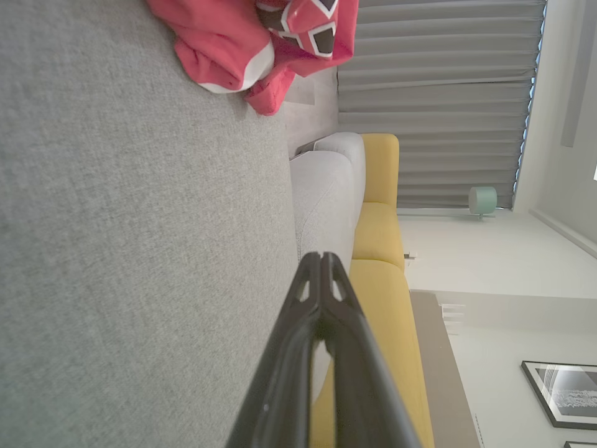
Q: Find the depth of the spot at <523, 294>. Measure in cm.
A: Approximately 182.0 centimetres.
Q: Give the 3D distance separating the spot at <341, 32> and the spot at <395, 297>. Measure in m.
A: 1.347 metres or so.
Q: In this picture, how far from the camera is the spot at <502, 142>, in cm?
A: Estimated at 321.4 centimetres.
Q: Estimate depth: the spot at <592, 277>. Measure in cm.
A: It's 194.7 centimetres away.
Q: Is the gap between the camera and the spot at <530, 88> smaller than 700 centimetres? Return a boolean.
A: true
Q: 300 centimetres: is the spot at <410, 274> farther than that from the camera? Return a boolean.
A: false
